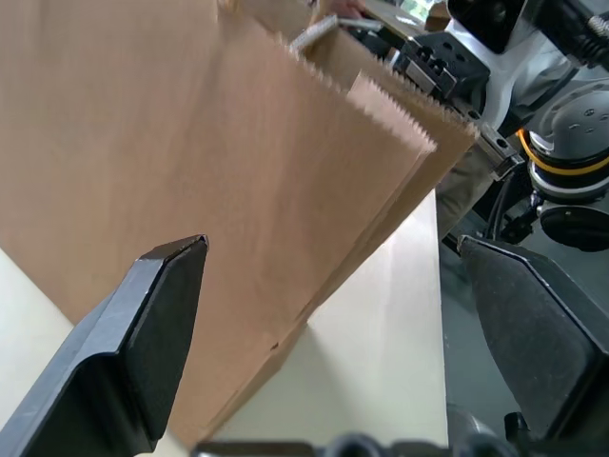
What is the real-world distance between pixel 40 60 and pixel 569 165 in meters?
0.34

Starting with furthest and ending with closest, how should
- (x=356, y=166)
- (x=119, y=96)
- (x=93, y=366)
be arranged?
(x=119, y=96), (x=356, y=166), (x=93, y=366)

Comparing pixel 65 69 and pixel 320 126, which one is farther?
pixel 65 69

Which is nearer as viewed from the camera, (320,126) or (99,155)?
(320,126)

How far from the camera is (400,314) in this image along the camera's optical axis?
10.82 inches

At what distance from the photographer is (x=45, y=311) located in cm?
18.3

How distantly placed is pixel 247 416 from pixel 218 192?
4.18 inches

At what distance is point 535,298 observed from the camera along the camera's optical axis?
74 mm

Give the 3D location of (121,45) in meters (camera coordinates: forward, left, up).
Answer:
(0.127, 0.062, 0.063)

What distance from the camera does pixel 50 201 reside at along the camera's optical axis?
166 mm

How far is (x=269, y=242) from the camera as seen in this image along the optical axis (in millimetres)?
113

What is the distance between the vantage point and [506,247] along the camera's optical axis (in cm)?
8.7

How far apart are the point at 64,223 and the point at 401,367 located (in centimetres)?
20.5

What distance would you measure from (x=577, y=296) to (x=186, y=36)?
0.12 metres

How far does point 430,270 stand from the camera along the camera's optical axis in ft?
1.05

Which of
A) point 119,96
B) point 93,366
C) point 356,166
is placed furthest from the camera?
point 119,96

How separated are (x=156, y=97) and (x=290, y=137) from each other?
53mm

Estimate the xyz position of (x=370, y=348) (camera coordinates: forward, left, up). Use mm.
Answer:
(239, -42, -75)

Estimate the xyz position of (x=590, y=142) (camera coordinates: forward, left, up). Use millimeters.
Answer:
(274, -211, 65)

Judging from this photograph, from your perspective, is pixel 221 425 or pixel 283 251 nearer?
pixel 283 251

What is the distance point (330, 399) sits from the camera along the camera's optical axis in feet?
0.66

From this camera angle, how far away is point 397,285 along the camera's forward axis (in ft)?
0.97
